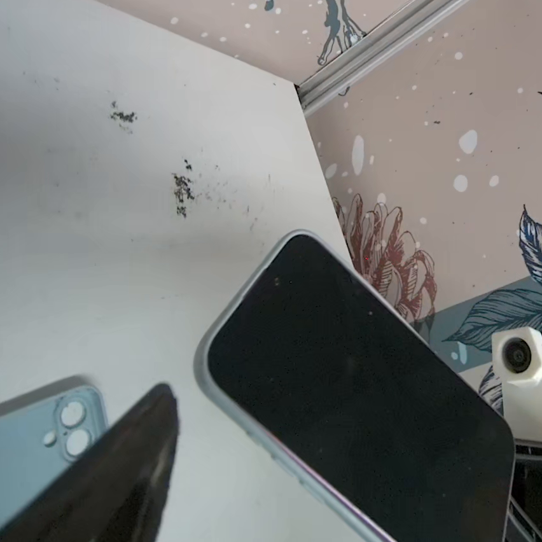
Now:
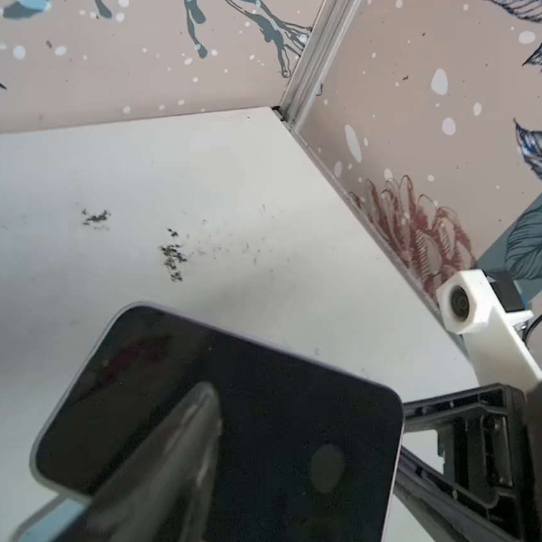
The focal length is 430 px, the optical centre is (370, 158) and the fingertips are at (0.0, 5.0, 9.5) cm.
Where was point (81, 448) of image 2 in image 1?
[244, 360]
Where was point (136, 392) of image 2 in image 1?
[301, 323]
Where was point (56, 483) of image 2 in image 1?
[220, 389]
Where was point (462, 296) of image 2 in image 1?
[520, 350]
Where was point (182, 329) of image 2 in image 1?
[345, 280]
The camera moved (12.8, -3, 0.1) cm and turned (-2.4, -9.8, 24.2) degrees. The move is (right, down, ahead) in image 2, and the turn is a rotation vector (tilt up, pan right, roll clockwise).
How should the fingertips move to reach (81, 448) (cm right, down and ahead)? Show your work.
Same point in image 1: (244, 360)
Lens distortion: small
Without the rotation = (244, 360) rotated by (2.4, 9.8, -24.2) degrees = (406, 353)
Disparity in x = 406 − 81 = 325 px
Pixels from centre = 406 − 370 = 36 px
Depth = (focal length × move right − pixels from centre × move ahead) / disparity = (430 × 12.8 − 36 × 0.1) / 325 = (5504 − 3.6) / 325 = 5500.4 / 325 = 16.9 cm
Right of the camera ≈ -11.4 cm
Down from the camera ≈ 10.7 cm
Offset = (right, down, depth) − fingertips = (-11.4, 10.7, 16.9) − (0.0, 5.0, 9.5) = (-11.4, 5.7, 7.4) cm
Between the fingers? no
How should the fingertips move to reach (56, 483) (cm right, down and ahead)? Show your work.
Same point in image 1: (220, 389)
Lens distortion: small
Without the rotation = (220, 389) rotated by (2.4, 9.8, -24.2) degrees = (396, 386)
Disparity in x = 396 − 56 = 340 px
Pixels from centre = 396 − 370 = 26 px
Depth = (focal length × move right − pixels from centre × move ahead) / disparity = (430 × 12.8 − 26 × 0.1) / 340 = (5504 − 2.6) / 340 = 5501.4 / 340 = 16.2 cm
Right of the camera ≈ -11.9 cm
Down from the camera ≈ 11.5 cm
Offset = (right, down, depth) − fingertips = (-11.9, 11.5, 16.2) − (0.0, 5.0, 9.5) = (-11.9, 6.5, 6.7) cm
Between the fingers? no
